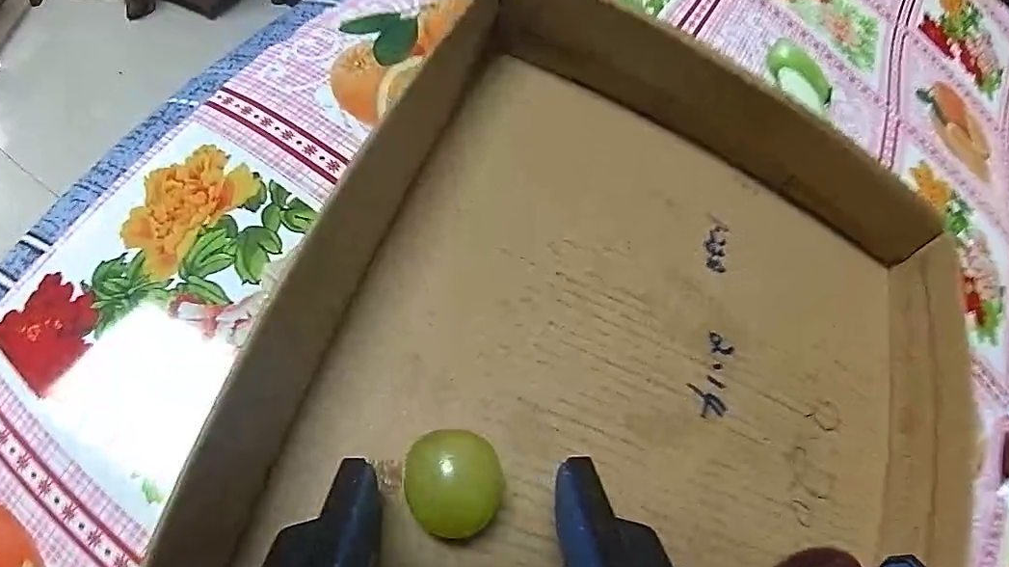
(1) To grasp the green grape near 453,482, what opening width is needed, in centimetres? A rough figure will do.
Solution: 2
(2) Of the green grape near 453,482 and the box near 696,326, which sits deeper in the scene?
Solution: box
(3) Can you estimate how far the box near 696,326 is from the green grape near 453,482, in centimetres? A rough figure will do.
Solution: 9
